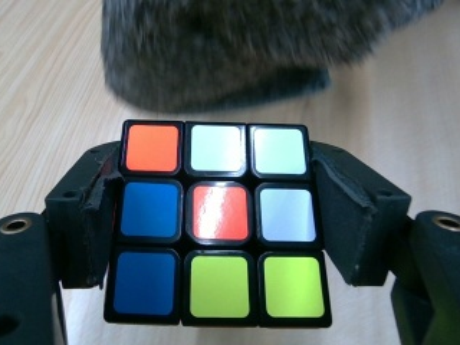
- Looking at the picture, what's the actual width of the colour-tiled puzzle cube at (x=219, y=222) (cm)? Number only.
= 5.9
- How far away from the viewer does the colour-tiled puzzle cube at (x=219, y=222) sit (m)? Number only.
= 0.090
